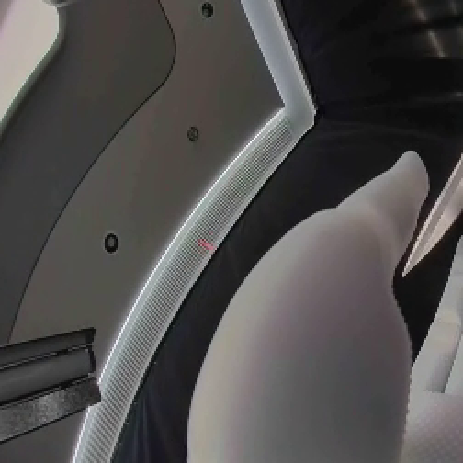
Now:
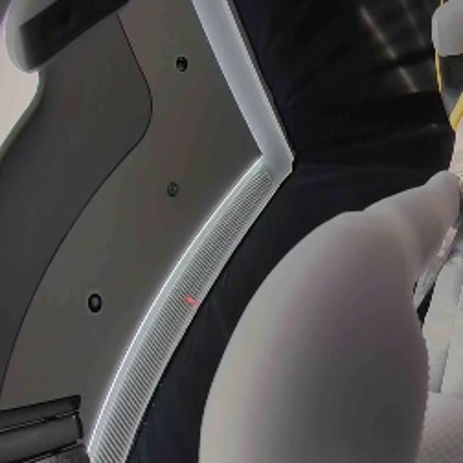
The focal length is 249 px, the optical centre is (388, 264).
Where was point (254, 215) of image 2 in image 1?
[273, 166]
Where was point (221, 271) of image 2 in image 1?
[237, 218]
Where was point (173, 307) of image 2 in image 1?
[188, 252]
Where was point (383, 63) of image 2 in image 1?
[412, 24]
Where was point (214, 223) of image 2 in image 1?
[232, 170]
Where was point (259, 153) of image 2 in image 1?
[282, 104]
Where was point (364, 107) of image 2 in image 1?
[391, 67]
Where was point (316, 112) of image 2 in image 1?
[342, 68]
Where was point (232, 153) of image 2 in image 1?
[254, 102]
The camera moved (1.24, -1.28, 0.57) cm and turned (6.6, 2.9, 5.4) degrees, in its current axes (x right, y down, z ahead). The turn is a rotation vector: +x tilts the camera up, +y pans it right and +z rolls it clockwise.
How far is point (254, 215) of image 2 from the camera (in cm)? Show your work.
Same point in image 1: (273, 166)
Lens distortion: too large to triangulate
Depth ≈ 143.6 cm
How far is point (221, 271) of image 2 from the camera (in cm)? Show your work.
Same point in image 1: (237, 218)
Lens distortion: too large to triangulate
Depth ≈ 126.1 cm
